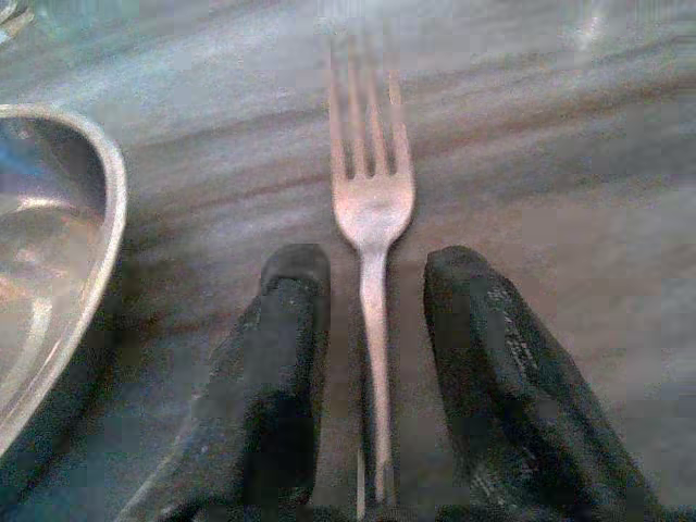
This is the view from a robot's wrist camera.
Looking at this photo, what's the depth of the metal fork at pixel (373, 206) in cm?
11.5 cm

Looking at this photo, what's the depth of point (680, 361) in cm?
7.7 cm

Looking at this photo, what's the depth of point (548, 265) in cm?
9.3 cm

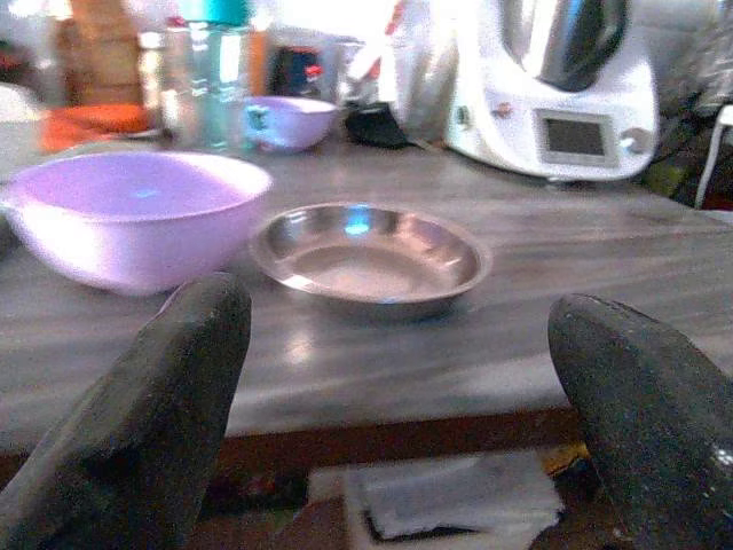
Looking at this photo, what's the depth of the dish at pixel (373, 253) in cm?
35.1 cm

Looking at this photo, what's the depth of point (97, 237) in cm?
22.8 cm

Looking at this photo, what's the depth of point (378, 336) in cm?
26.7 cm

